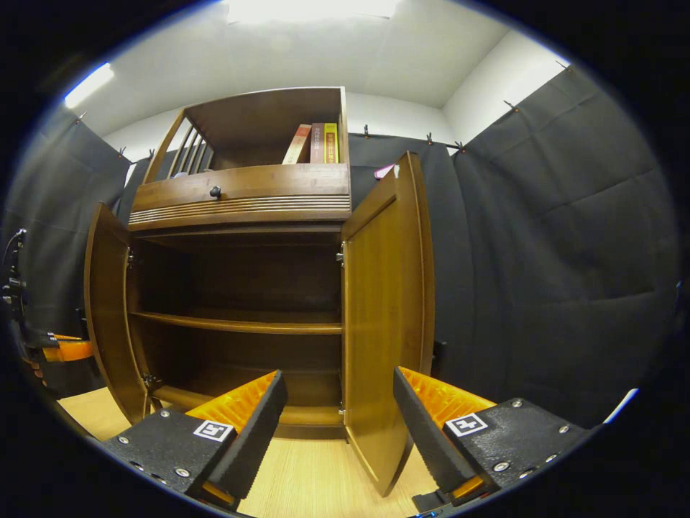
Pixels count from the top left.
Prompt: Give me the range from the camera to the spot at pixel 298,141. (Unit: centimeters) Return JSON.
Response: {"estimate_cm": 65.7}

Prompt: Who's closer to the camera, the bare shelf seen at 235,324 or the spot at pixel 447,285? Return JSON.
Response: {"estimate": "bare shelf seen at 235,324"}

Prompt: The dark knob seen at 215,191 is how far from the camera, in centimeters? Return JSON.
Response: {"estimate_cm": 41.5}

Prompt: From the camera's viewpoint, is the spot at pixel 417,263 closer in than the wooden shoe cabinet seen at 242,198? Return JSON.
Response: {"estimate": true}

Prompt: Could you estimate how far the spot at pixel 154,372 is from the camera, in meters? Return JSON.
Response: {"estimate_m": 0.423}

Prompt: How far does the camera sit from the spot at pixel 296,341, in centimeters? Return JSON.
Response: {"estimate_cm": 79.7}

